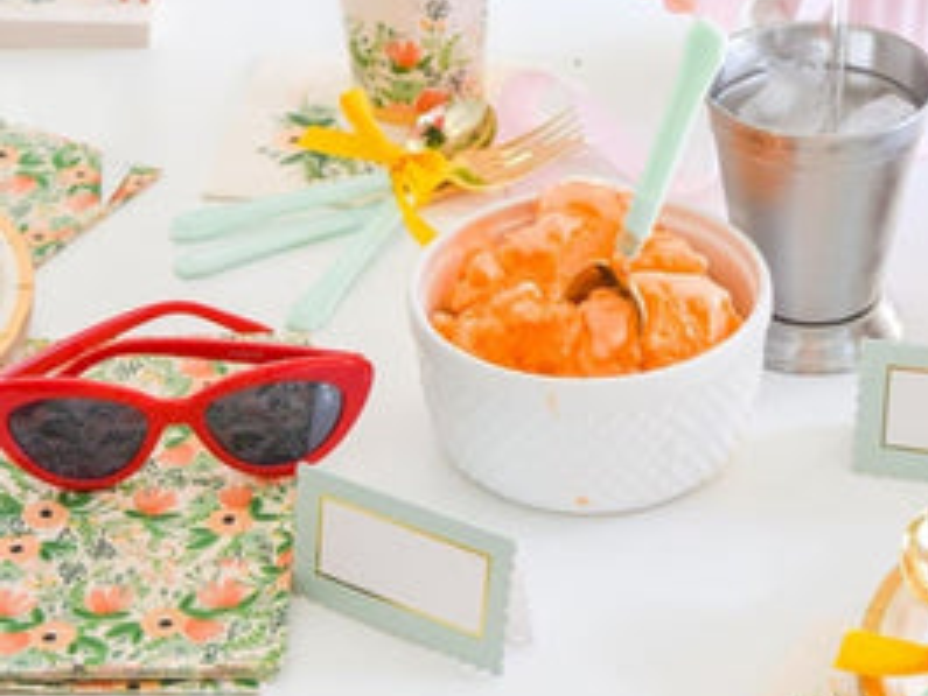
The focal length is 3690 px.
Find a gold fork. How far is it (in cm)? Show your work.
Location: (351, 201)
Endpoints: (176, 257), (579, 138)
Size in the image = sqrt((579 - 176)**2 + (257 - 138)**2) = 420 px
True size ~ 16.6 cm
Distance from the camera = focal length * true size / size in the image = 3690 * 16.6 / 420 = 145.8 cm
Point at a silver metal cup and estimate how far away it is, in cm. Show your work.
Location: (821, 190)
Endpoints: (821, 26), (821, 372)
Size in the image = 372 - 26 = 346 px
True size ~ 12.6 cm
Distance from the camera = focal length * true size / size in the image = 3690 * 12.6 / 346 = 134.4 cm
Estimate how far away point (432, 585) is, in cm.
121.9
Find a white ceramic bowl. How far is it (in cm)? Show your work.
Location: (593, 410)
Endpoints: (428, 403), (758, 379)
Size in the image = sqrt((758 - 428)**2 + (403 - 379)**2) = 331 px
True size ~ 11.3 cm
Distance from the camera = focal length * true size / size in the image = 3690 * 11.3 / 331 = 126.0 cm
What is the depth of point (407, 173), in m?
1.458
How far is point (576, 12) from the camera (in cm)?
162.8
